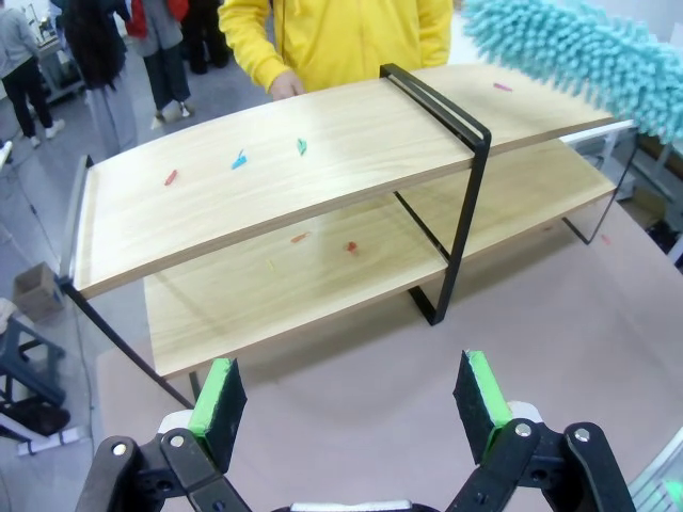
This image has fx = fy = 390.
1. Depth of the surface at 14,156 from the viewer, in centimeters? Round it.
279 centimeters
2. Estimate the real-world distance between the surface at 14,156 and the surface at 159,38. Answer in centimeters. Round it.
222 centimeters
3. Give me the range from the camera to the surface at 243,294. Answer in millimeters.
492 millimeters
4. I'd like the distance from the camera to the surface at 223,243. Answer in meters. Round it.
0.32 meters
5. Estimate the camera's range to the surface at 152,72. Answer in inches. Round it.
90 inches
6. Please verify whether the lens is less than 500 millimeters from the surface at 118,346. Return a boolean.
true
